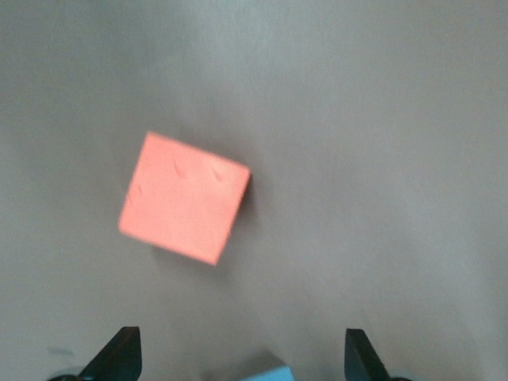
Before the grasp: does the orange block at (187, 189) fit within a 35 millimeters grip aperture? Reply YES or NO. NO
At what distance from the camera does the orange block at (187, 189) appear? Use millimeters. About 199 millimeters
